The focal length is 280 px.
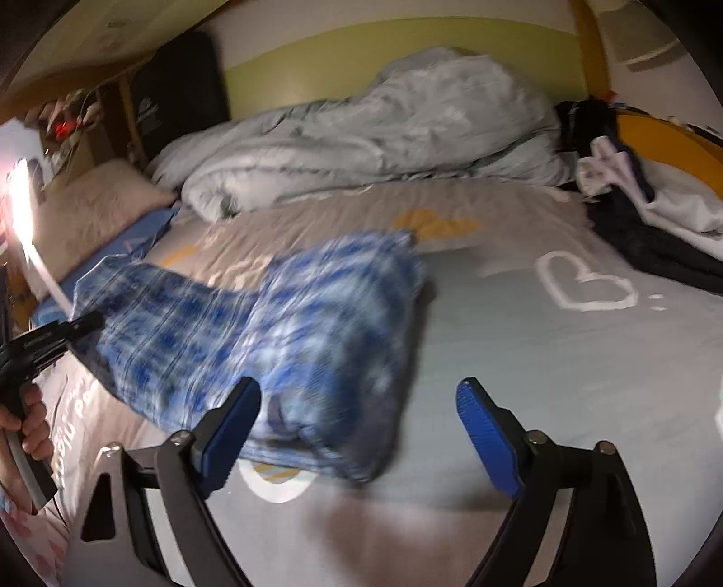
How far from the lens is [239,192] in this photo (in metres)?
0.625

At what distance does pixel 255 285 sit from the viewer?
38.9 centimetres

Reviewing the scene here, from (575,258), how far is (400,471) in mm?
316

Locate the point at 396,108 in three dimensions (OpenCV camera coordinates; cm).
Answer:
(9.1, -47.7, 54.4)

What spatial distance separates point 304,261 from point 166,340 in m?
0.170

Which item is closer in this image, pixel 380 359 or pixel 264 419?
pixel 264 419

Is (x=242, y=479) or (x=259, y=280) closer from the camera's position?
(x=242, y=479)

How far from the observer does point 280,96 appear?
77.7 centimetres

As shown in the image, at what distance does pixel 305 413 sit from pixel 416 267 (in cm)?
16.1

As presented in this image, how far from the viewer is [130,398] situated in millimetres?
193

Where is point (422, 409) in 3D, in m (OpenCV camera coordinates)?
(0.045, 0.073, 0.180)

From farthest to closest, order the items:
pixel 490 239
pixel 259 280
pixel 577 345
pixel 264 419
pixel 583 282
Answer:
pixel 259 280 → pixel 490 239 → pixel 583 282 → pixel 577 345 → pixel 264 419

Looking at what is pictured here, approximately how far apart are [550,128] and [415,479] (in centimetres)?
73.3

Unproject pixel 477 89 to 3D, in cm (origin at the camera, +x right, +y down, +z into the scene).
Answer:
(25.9, -47.0, 42.4)

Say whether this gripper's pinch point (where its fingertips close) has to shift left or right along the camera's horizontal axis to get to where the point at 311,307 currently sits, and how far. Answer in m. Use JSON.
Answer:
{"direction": "left", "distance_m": 0.032}

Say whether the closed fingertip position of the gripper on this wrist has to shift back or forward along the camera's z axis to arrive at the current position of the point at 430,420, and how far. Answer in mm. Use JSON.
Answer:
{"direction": "forward", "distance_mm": 42}

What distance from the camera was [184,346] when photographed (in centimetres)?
24.1

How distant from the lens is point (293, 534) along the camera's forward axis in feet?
0.411

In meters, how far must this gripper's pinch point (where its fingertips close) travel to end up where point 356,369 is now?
0.024

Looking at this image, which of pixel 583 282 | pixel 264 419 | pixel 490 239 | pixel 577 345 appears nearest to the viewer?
pixel 264 419

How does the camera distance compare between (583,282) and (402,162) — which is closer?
(583,282)

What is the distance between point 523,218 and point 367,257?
323mm

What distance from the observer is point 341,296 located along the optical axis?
181 mm

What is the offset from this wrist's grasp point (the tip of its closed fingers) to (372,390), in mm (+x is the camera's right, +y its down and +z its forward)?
(7, 14, 29)

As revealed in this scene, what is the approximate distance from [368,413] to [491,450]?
0.284ft

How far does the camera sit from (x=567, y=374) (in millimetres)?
165

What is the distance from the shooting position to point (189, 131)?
81.7 centimetres
